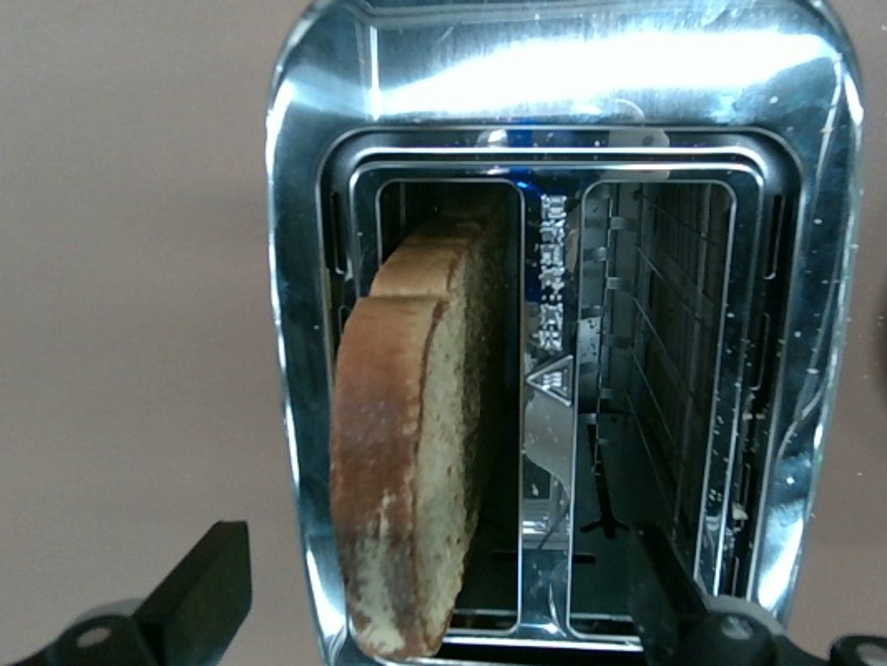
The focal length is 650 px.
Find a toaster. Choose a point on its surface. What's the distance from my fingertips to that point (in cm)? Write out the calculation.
Where the fingertips would meet: at (442, 534), depth ≈ 16.4 cm
Toaster: at (651, 93), depth ≈ 14.9 cm
Forward = object depth − fingertip depth = 14.9 − 16.4 = -1.5 cm
Right of the fingertips ≈ 5.0 cm
Down from the fingertips ≈ -10.8 cm
Straight-line distance = √(forward² + right² + down²) = √((-1.5)² + 5.0² + (-10.8)²) = 12.0 cm
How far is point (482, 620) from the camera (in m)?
0.199
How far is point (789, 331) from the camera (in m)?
0.164
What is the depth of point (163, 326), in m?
0.379
